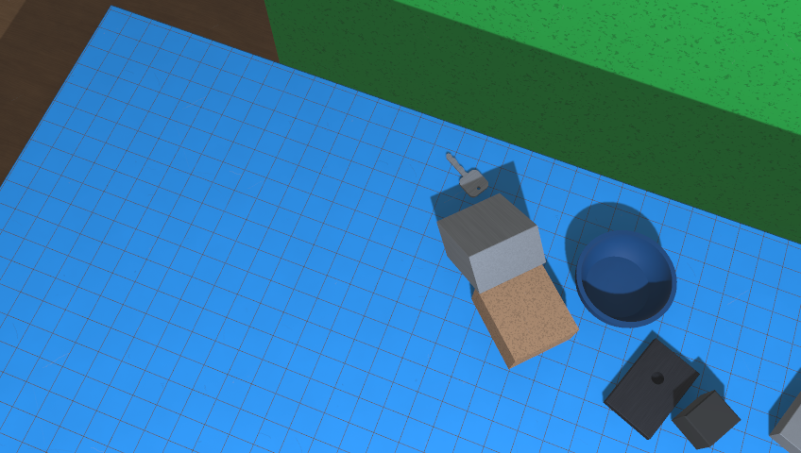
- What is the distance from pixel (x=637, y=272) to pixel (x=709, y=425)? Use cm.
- 16.3 centimetres
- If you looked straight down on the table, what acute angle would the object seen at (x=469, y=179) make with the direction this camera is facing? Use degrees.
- 41 deg
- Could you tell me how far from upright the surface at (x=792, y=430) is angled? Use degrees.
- 90 deg
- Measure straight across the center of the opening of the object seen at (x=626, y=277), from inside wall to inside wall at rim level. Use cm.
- 8.8 centimetres
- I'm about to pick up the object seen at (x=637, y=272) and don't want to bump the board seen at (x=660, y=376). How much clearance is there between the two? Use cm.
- 1.9 centimetres
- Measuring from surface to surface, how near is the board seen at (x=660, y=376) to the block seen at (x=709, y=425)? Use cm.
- 0.6 centimetres
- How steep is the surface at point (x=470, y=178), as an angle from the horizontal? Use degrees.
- 1 deg
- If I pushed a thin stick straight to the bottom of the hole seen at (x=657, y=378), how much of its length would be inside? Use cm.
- 0.8 centimetres
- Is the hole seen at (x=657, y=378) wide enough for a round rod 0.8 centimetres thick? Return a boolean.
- true
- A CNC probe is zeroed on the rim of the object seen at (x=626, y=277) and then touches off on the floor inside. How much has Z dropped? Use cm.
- 3.3 centimetres
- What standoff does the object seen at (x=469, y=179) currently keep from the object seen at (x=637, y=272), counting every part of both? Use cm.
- 12.2 centimetres
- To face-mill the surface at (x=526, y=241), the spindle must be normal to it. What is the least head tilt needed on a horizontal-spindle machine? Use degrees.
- 41 deg
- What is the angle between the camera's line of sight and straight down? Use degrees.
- 20 deg
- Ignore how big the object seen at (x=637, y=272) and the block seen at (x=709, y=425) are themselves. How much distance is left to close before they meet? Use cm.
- 8.1 centimetres
